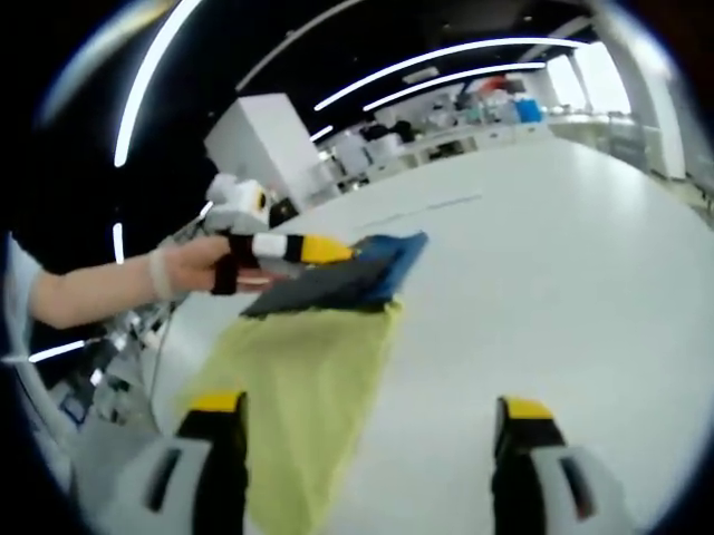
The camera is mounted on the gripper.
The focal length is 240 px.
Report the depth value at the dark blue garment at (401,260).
It's roughly 29cm from the lens.

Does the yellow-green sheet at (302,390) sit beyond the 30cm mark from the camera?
no

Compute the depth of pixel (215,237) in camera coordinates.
Its depth is about 22cm.

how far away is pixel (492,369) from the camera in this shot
I'd estimate 14cm.

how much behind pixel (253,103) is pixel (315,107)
Just about 192cm.

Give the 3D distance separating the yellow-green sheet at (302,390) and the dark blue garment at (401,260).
They're about 19cm apart.

